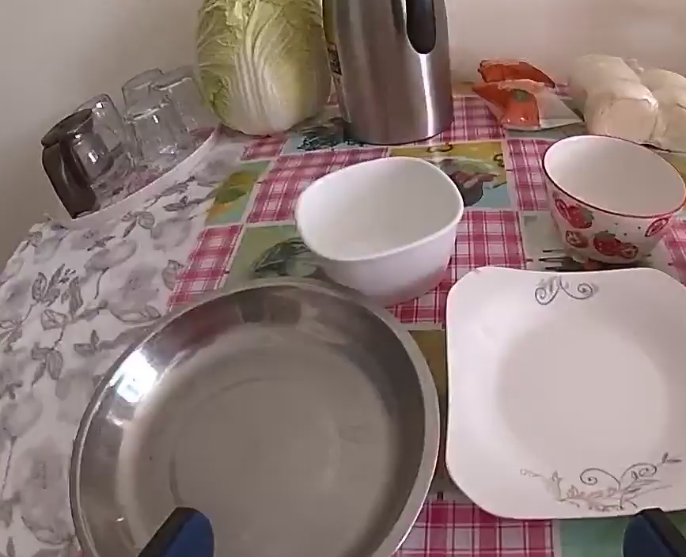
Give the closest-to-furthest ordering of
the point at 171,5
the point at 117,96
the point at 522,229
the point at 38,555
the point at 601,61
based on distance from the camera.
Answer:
1. the point at 38,555
2. the point at 522,229
3. the point at 601,61
4. the point at 171,5
5. the point at 117,96

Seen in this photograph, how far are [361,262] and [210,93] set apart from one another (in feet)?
1.170

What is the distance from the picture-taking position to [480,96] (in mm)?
520

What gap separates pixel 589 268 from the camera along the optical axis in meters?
0.336

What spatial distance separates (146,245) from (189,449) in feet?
0.836

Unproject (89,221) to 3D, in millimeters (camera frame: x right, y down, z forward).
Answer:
(-312, -83, 540)

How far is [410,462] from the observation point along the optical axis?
238mm

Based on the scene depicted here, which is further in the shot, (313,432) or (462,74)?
(462,74)

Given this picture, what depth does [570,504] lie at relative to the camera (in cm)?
19.7

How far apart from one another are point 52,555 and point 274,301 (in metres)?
0.247

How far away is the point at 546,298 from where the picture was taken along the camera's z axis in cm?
30.1

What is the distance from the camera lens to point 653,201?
33.0 cm

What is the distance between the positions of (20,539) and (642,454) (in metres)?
0.433

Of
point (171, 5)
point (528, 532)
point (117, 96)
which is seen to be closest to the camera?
point (528, 532)

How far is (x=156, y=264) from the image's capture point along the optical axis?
17.62 inches

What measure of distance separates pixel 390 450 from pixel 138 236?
14.60 inches

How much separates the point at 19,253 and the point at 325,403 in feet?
1.738

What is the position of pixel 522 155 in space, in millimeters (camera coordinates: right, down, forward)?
(173, -128, 451)

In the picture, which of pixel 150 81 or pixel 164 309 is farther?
pixel 150 81

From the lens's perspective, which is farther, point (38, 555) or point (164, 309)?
point (164, 309)

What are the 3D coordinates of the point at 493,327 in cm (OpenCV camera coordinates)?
(9.5, 3.0, 29.5)

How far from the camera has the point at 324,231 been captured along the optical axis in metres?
0.367

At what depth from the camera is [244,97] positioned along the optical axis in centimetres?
51.5
